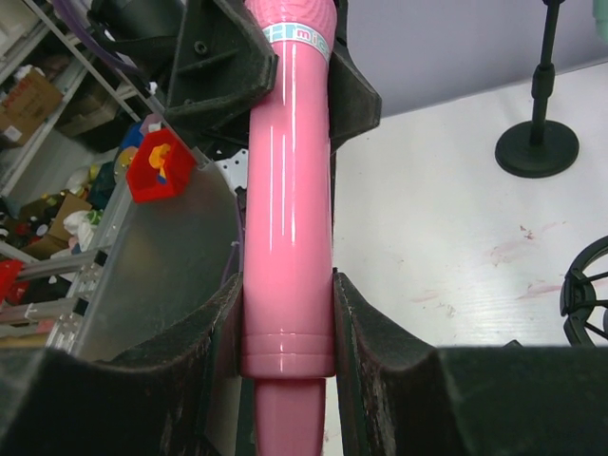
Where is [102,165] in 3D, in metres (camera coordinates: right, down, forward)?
(-1.340, -0.422, 2.426)

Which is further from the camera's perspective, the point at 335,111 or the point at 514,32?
the point at 514,32

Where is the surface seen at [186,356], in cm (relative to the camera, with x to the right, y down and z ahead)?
(-2.2, 2.4, 6.9)

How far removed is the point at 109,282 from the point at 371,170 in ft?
1.942

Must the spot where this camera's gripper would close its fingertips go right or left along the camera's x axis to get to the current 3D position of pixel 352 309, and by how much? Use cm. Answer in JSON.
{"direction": "right", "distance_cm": 1.9}

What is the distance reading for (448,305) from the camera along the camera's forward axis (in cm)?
49.2

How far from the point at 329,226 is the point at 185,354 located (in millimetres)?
77

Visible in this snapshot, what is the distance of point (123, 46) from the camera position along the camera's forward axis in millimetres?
233

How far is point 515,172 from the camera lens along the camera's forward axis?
55.5 centimetres

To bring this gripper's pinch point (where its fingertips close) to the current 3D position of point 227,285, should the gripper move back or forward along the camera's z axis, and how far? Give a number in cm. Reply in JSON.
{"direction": "back", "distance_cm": 2.2}

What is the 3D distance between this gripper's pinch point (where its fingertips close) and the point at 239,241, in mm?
564

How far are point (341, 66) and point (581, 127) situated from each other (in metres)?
0.565

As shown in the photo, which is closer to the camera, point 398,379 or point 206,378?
point 398,379

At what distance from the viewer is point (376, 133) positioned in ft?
2.378

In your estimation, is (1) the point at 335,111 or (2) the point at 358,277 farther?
(2) the point at 358,277

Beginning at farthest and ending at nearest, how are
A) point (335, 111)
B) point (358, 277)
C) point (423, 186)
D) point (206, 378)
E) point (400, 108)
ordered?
point (400, 108), point (423, 186), point (358, 277), point (335, 111), point (206, 378)

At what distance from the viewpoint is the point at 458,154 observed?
62.1cm

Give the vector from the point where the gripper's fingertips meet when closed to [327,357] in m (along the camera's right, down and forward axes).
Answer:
(0.013, 0.021, -0.032)

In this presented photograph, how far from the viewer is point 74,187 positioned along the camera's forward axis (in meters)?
2.398

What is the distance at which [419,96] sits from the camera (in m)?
0.741

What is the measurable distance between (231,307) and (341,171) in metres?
0.619

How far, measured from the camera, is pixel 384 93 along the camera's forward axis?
742 mm

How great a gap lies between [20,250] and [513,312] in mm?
2287

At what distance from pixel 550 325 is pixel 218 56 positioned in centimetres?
46.2

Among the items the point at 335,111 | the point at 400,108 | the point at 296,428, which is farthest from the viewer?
the point at 400,108

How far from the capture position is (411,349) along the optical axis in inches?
2.89

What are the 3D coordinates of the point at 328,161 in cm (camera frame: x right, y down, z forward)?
(0.8, -2.7, 14.4)
